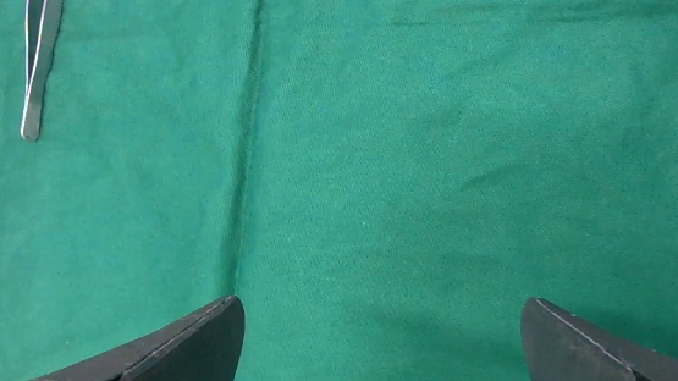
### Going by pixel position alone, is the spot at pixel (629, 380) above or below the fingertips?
below

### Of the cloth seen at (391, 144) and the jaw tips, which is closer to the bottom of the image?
the jaw tips

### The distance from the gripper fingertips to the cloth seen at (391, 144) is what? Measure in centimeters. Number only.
9.9

